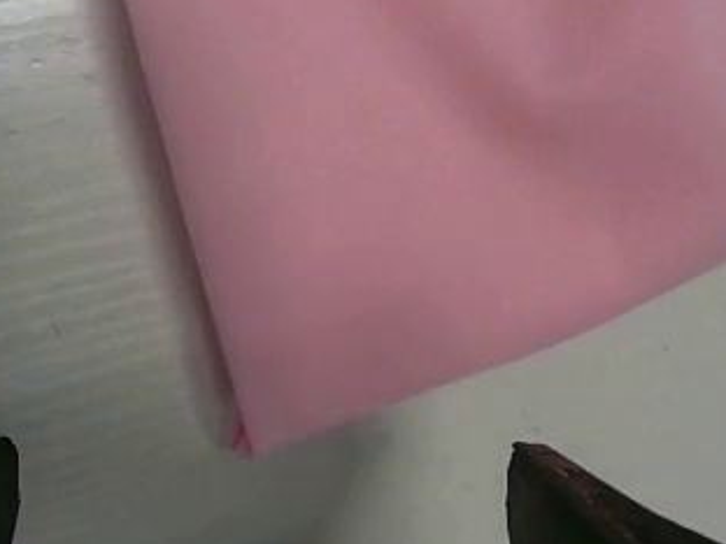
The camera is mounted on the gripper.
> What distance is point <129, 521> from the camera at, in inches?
It's 6.3 inches away.
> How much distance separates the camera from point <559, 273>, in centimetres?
Depth: 17.5 centimetres.
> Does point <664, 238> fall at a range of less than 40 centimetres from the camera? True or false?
True
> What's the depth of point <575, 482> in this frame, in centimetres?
The depth is 12.1 centimetres.
